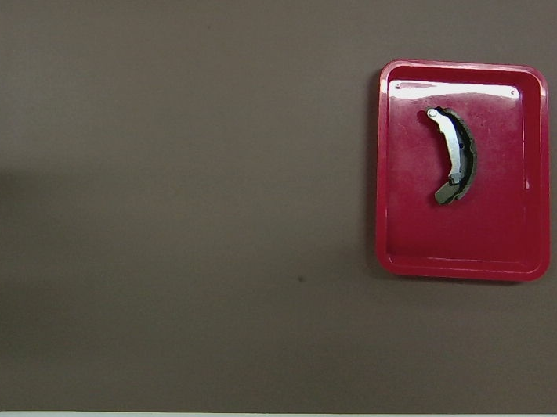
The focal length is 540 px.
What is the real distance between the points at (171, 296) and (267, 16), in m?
0.476
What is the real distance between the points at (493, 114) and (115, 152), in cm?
60.3
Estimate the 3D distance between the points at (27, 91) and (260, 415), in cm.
62.3
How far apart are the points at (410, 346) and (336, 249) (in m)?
0.182
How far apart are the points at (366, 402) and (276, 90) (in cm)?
49.9
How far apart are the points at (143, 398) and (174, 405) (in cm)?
4.8
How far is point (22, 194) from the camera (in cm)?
84.8
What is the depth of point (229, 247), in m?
0.841
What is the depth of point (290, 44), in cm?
87.6
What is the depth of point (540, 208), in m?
0.823
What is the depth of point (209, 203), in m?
0.845
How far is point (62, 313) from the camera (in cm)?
83.2
